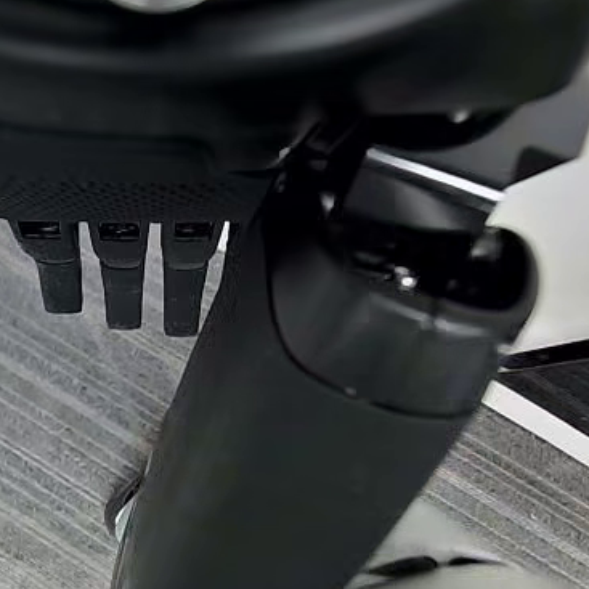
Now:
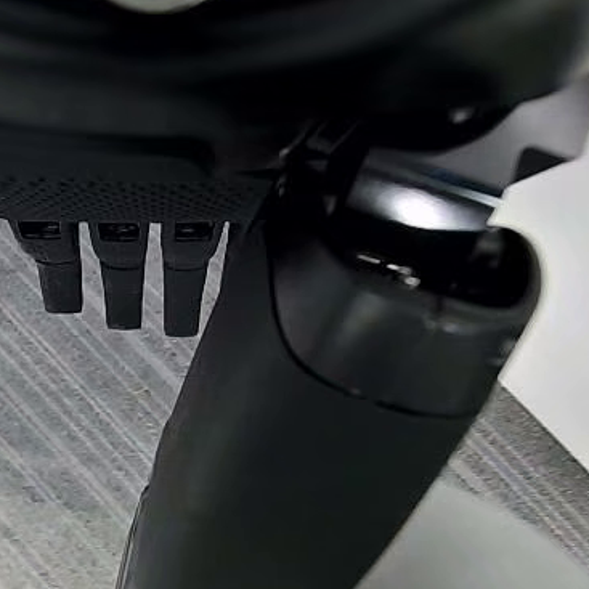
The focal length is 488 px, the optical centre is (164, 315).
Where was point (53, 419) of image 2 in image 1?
out of view
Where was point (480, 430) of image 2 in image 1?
hidden
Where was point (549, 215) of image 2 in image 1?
hidden
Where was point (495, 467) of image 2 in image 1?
hidden
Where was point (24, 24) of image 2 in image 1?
on the gripper
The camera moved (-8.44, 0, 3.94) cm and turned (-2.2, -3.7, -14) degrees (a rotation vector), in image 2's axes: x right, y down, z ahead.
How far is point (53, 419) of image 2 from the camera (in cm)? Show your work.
In image 1: out of view, so can't triangulate
Estimated depth ≈ 55.0 cm
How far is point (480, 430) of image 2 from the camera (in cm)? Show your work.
In image 1: hidden, so can't triangulate
Estimated depth ≈ 54.6 cm
